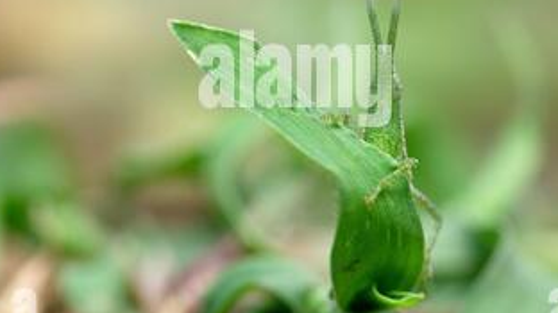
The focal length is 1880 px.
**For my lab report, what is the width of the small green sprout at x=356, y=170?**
around 0.009 m

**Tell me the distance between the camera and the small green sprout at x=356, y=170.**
around 0.211 m

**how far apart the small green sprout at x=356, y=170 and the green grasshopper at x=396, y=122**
around 0.007 m

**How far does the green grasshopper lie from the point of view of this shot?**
around 0.211 m

